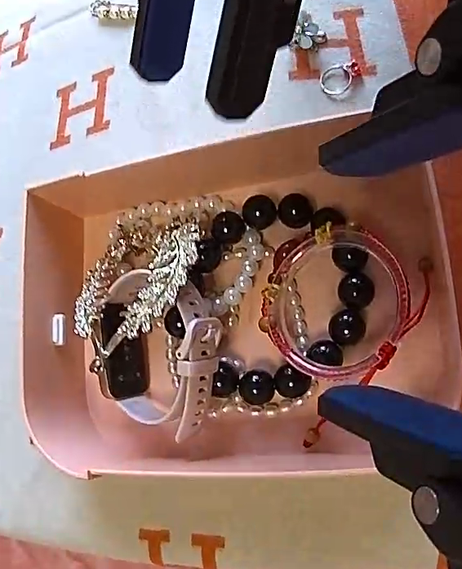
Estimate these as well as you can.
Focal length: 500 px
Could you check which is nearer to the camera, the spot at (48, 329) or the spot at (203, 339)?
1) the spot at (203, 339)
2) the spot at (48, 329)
1

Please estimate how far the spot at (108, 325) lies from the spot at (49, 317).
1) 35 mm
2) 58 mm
1

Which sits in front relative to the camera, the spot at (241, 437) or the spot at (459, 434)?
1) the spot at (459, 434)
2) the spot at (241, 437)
1

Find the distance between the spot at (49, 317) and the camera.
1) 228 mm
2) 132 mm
1

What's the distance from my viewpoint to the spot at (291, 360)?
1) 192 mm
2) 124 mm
1

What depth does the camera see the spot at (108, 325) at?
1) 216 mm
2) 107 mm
1

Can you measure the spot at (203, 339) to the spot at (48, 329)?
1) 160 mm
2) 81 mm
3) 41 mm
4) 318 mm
2

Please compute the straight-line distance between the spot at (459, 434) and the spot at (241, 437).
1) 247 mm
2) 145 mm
2

